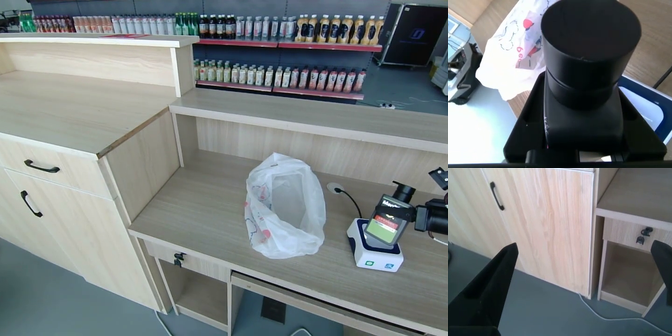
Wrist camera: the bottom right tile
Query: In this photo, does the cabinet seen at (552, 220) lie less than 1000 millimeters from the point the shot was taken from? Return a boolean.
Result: true
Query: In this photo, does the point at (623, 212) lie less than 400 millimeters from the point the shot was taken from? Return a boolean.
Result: false
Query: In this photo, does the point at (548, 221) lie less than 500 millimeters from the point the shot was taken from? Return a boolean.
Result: false
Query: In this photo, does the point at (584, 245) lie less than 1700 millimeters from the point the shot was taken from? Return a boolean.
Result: true
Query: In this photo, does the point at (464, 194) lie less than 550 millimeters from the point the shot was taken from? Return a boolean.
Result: false
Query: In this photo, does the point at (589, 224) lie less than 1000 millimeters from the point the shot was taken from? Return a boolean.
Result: true
